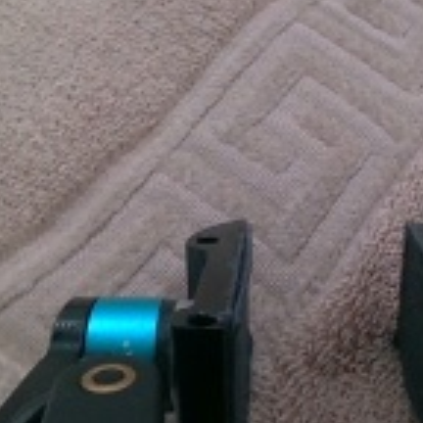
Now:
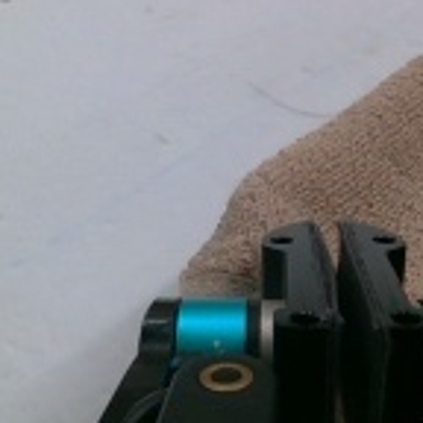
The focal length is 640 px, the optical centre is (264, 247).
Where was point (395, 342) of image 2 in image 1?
on the gripper
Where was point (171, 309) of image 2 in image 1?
on the gripper
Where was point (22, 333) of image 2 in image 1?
out of view
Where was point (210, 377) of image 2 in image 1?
on the gripper
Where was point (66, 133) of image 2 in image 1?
out of view
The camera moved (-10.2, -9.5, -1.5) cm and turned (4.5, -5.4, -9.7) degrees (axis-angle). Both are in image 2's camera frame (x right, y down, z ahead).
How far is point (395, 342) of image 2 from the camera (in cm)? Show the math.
Match in image 1: it moves with the camera, so can't triangulate
Depth by eye ~ 8.0 cm
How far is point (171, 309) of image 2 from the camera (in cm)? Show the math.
Match in image 1: it moves with the camera, so can't triangulate
Depth by eye ~ 8.7 cm
